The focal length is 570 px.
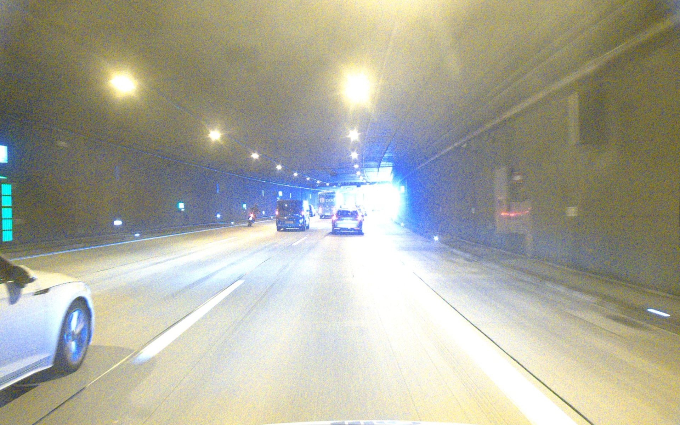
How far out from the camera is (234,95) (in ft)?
60.9

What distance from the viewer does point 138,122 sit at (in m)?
23.5

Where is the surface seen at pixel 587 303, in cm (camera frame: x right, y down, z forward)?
(400, 149, 947)

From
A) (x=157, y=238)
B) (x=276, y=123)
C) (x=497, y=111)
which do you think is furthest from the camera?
(x=157, y=238)

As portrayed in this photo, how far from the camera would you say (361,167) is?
53417 millimetres

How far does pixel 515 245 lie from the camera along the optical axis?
57.4ft

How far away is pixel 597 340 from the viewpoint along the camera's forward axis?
676cm

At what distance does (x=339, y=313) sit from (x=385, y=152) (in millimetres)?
32987

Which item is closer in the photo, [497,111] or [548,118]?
[548,118]

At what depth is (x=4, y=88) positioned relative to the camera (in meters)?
16.4

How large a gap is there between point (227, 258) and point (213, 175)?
97.5 ft

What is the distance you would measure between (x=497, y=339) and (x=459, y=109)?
17090 millimetres

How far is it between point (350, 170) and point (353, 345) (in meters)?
54.6

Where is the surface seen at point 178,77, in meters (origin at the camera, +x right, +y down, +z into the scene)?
(-4.66, -3.50, 15.96)

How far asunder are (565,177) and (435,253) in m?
7.00

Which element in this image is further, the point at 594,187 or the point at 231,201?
the point at 231,201

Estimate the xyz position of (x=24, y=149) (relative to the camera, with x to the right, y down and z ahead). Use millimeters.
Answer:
(-11027, -1948, 19629)

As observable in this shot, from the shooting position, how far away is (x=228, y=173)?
1977 inches

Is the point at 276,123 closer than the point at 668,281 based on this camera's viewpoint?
No

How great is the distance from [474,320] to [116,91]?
13.8 meters

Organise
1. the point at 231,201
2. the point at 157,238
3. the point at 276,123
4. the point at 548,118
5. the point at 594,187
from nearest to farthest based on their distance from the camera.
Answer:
the point at 594,187
the point at 548,118
the point at 276,123
the point at 157,238
the point at 231,201

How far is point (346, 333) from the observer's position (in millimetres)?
6974

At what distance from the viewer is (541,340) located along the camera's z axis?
22.0ft
